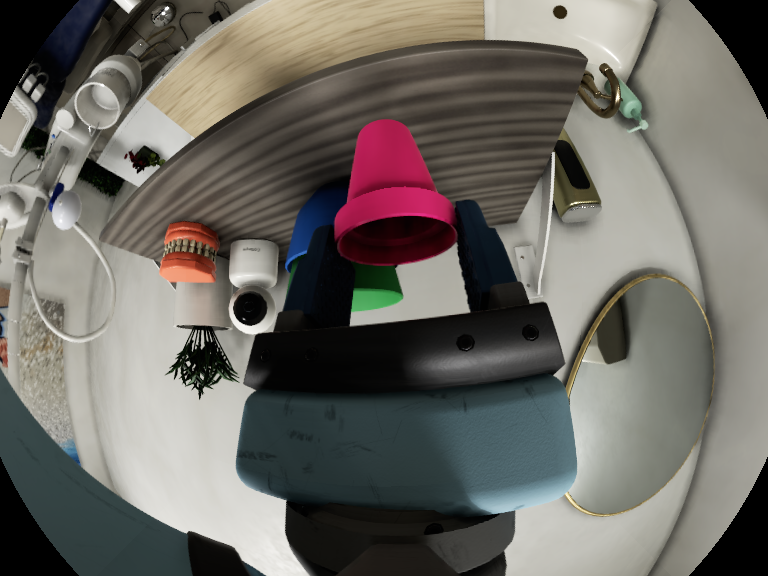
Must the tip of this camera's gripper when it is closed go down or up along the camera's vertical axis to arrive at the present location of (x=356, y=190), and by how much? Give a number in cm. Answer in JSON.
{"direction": "up", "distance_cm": 1.9}

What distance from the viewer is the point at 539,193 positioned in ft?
1.207

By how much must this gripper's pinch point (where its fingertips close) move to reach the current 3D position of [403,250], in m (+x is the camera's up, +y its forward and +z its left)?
(-0.002, 0.022, -0.004)

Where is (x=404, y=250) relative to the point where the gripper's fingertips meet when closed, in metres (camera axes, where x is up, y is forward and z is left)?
(-0.002, 0.022, -0.004)

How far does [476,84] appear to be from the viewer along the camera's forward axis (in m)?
0.131

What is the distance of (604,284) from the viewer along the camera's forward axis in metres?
0.311

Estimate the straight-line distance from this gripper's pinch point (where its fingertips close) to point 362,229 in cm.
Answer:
2.4

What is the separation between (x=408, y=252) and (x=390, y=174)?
0.184 feet

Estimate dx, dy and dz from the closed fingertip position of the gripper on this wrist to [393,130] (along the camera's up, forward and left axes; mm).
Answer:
(59, -13, 3)

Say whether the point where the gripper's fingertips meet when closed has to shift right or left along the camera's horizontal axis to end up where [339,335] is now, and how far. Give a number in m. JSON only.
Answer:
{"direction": "left", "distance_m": 0.021}

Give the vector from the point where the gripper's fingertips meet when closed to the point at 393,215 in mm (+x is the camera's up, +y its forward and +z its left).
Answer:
(2, -37, 4)

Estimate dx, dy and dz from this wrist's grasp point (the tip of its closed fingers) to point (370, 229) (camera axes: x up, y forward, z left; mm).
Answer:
(9, 14, 16)

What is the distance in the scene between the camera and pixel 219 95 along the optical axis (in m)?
0.356

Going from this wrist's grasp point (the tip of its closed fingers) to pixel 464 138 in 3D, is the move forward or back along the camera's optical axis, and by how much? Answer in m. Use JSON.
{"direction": "forward", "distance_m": 0.061}

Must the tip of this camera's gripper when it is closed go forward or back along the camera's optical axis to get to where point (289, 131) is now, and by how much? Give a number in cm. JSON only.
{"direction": "forward", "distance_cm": 3.7}

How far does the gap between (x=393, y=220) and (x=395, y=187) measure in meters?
0.055

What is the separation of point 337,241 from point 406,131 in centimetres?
7.5

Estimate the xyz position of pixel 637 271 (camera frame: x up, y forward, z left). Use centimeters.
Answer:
(3.0, 29.4, -46.2)

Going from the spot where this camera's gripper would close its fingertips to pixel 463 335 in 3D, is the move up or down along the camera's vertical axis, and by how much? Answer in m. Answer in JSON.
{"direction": "down", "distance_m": 0.037}

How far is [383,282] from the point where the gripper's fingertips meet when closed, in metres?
0.081
